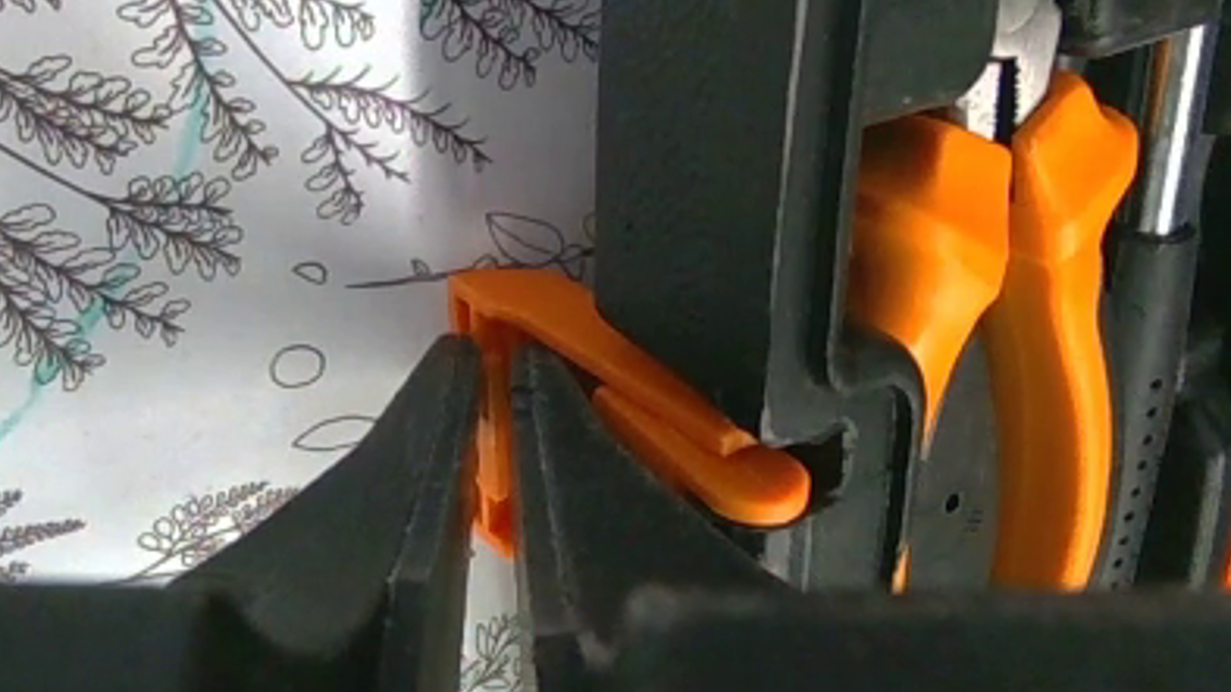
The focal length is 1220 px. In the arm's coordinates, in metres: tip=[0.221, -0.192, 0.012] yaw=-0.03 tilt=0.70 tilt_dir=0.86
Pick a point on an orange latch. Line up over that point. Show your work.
Orange latch: at (681, 436)
Going straight down, the gripper lands at: (469, 347)
Error right in the picture: about 0.002 m
Error up in the picture: about 0.009 m, ignoring height (the point only appears below the landing spot because of the viewpoint)
Picture right, in the arm's axes = (cos(yaw), sin(yaw)) = (cos(-0.03), sin(-0.03)) = (1.000, -0.030)
Picture up, in the arm's axes = (-sin(yaw), cos(yaw)) = (0.030, 1.000)
Move = error right * picture right + error up * picture up = 0.002 * (1.000, -0.030) + 0.009 * (0.030, 1.000) = (0.002, 0.009) m
Goal = tip + move = (0.221, -0.192) + (0.002, 0.009) = (0.223, -0.183) m
Length of the move = sqrt(0.002^2 + 0.009^2) = 0.009 m
Lined up to begin with (within 0.02 m)? 0.009 < 0.02, so yes
